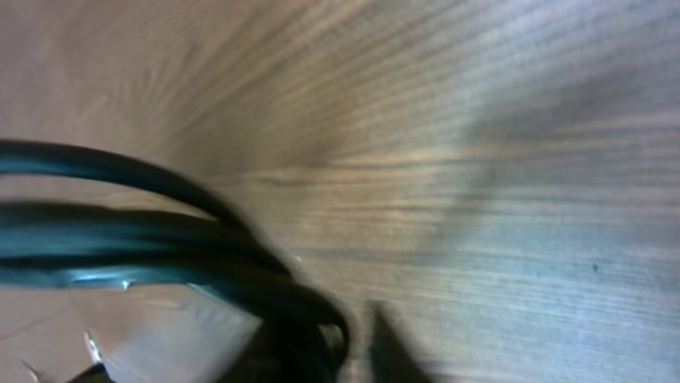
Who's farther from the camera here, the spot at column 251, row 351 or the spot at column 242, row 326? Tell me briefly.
The spot at column 242, row 326 is more distant.

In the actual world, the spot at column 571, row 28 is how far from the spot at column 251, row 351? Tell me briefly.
Around 189 mm, point to point.

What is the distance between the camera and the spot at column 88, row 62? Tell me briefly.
Roughly 398 mm.

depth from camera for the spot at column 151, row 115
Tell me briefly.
Close to 364 mm.

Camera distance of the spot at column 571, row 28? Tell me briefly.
159 mm.

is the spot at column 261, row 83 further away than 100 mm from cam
yes

